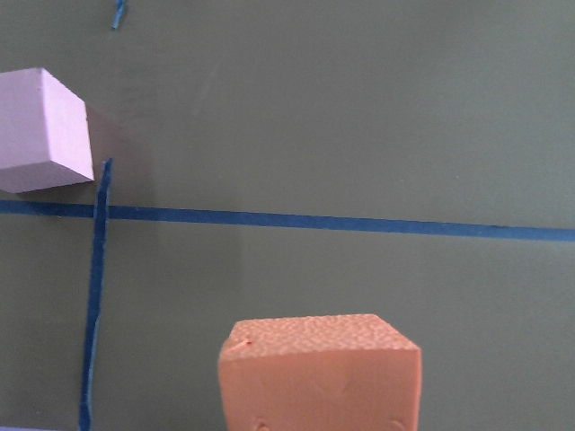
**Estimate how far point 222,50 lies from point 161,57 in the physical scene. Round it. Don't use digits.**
five centimetres

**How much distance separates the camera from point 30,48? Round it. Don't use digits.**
thirty-two centimetres

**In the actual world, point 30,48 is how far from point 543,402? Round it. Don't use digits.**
forty-seven centimetres

